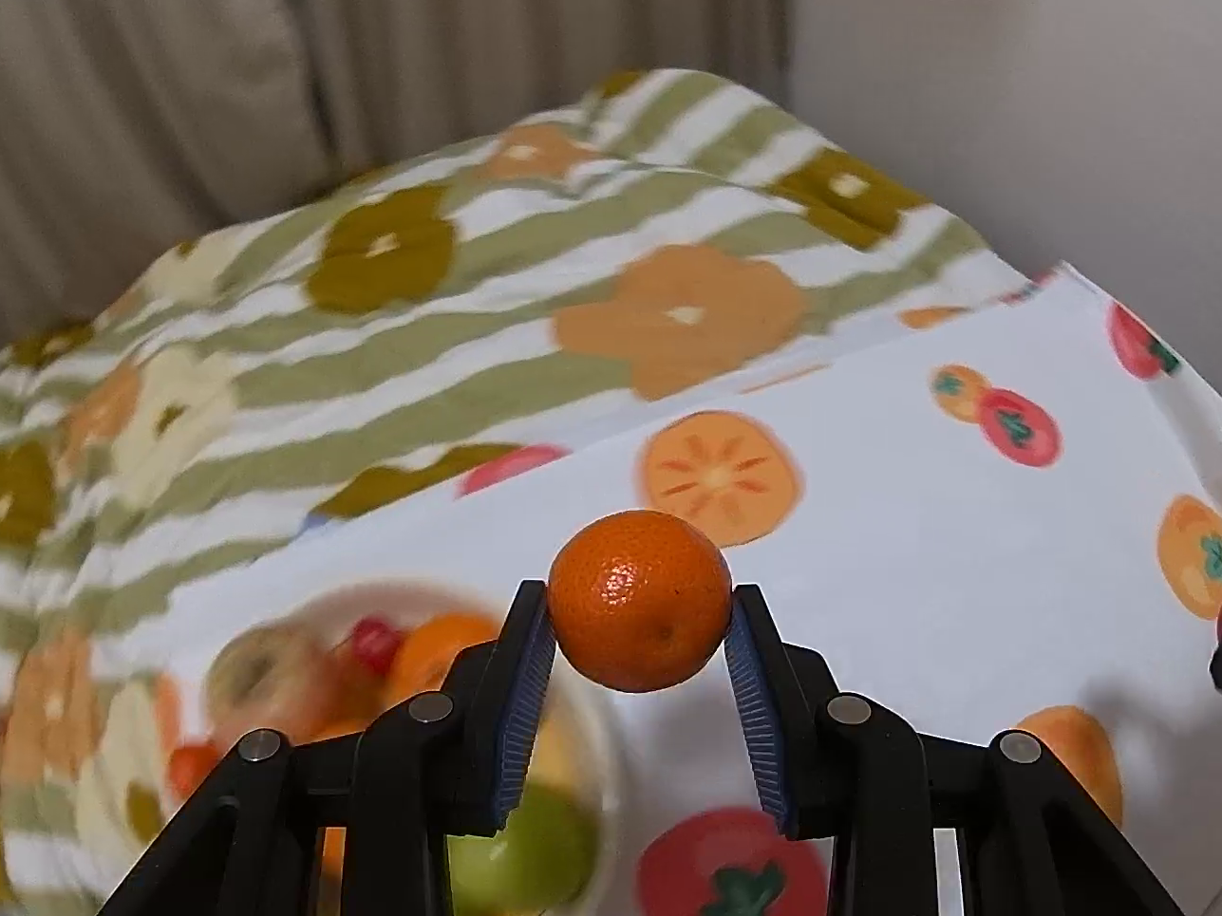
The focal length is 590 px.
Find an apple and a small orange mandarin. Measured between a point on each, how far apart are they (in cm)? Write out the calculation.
Apple: pixel (536, 865), depth ≈ 15.8 cm
Small orange mandarin: pixel (636, 587), depth ≈ 10.2 cm
Gap in the image plane ≈ 12.0 cm
Depth gap = 15.8 − 10.2 = 5.6 cm
Distance = √(gap in the image plane² + depth gap²) = √(12.0² + 5.6²) = 13.2 cm
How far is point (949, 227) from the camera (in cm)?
65.8
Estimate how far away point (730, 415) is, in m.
0.33
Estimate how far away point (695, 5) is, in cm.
103.4
